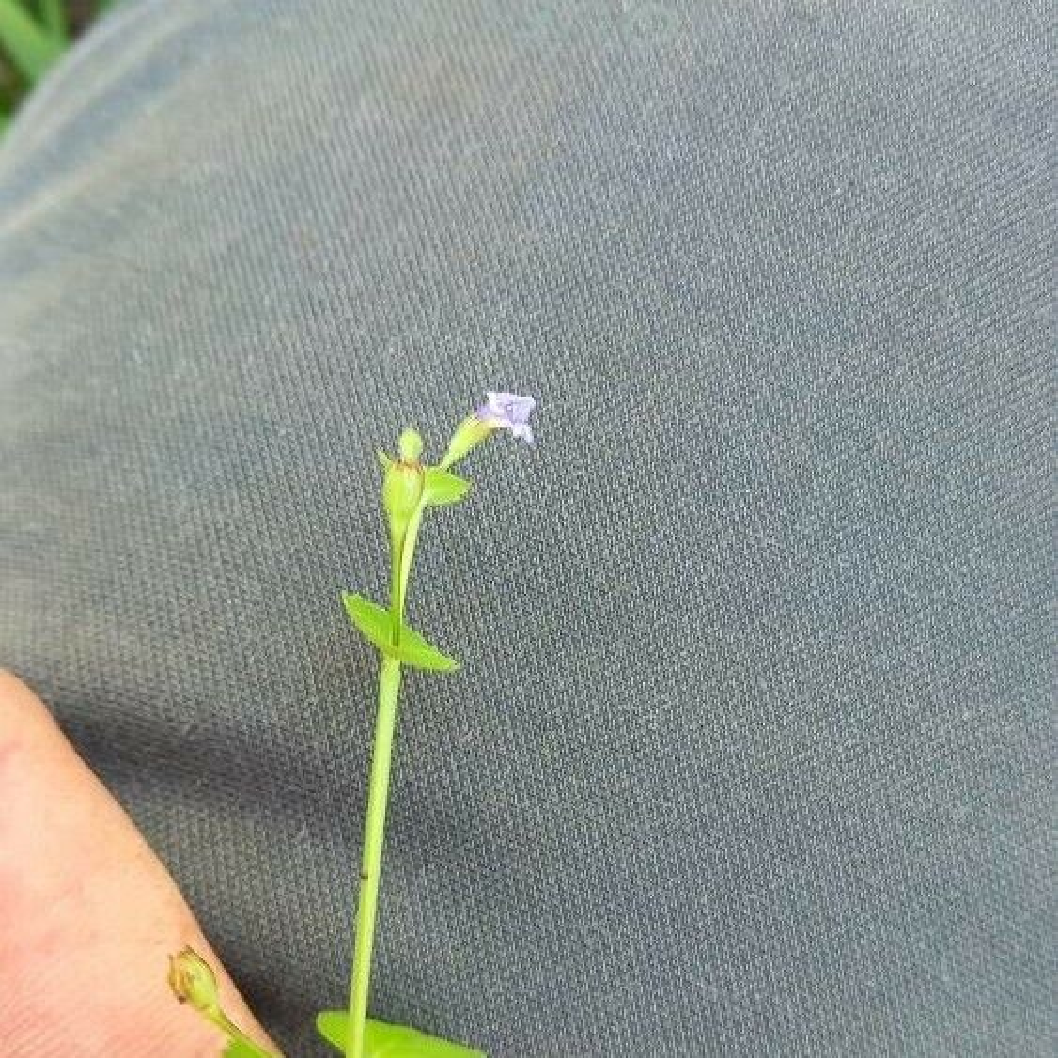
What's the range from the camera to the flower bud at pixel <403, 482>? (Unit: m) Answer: 0.201 m
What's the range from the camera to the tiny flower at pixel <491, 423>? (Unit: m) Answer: 0.210 m
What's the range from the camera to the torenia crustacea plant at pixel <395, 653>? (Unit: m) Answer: 0.207 m
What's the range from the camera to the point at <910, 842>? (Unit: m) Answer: 0.250 m
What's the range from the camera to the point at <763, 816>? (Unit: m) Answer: 0.250 m
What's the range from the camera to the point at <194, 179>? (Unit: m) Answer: 0.288 m
